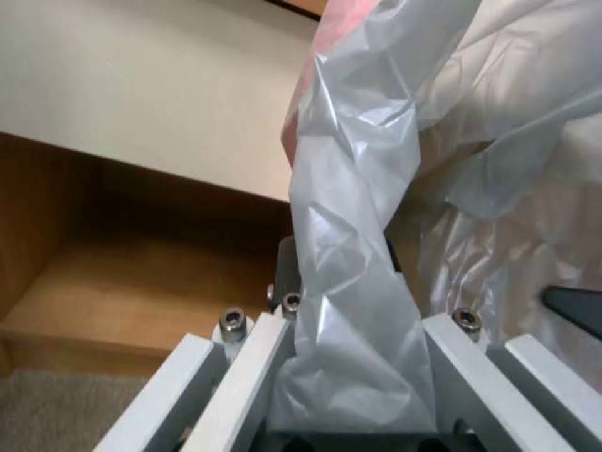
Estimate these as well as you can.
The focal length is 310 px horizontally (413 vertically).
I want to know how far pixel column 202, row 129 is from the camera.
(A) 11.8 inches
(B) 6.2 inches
A

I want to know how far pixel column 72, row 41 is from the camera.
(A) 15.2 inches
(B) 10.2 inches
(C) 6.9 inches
B

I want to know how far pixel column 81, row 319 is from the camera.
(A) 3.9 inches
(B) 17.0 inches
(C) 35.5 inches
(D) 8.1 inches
B

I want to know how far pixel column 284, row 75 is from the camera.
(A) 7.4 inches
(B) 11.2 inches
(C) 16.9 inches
B

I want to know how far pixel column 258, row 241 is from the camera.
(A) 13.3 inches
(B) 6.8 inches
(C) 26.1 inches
C

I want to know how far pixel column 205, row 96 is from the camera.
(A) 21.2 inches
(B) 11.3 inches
B

